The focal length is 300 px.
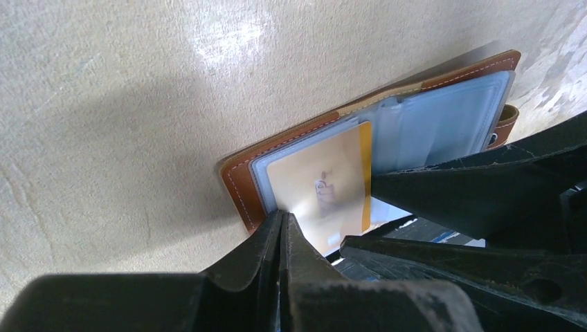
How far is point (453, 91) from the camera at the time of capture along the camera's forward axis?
141 mm

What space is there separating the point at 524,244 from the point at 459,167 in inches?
1.85

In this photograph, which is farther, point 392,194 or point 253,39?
point 392,194

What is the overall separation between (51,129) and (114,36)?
33 mm

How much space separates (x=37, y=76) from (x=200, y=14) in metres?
0.05

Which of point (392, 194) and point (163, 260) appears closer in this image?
point (163, 260)

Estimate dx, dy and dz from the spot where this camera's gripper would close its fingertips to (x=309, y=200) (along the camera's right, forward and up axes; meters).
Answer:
(0.013, 0.002, 0.008)

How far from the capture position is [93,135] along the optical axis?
9.2 cm

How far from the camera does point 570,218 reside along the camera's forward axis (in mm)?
127

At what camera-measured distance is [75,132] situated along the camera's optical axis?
3.49 inches

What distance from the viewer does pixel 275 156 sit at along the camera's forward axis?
0.13 m

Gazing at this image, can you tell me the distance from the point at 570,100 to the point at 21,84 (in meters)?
0.36

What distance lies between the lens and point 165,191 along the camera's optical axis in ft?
0.38

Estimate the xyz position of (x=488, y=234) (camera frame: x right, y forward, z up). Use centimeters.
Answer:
(10.3, 16.0, -3.6)

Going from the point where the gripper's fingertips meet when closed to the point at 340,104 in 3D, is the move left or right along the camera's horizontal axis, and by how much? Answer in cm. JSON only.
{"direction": "right", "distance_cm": 2.7}

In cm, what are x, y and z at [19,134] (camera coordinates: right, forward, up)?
(-7.8, 8.2, 1.0)

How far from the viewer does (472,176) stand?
0.14 metres

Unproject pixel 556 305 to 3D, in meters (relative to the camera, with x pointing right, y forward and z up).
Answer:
(0.078, 0.089, -0.041)

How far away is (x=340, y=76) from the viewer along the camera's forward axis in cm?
12.4

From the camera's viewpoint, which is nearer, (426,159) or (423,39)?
(423,39)

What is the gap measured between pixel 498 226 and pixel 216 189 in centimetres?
14.4

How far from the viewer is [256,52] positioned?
0.330 feet

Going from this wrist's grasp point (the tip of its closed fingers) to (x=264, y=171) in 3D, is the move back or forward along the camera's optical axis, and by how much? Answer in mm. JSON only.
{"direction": "back", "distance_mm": 20}

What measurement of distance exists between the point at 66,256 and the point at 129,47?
0.09m

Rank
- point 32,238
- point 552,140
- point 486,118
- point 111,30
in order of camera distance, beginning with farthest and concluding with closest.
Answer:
point 486,118
point 552,140
point 32,238
point 111,30

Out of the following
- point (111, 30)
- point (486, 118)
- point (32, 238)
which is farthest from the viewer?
point (486, 118)

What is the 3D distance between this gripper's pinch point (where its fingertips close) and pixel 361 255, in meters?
0.04
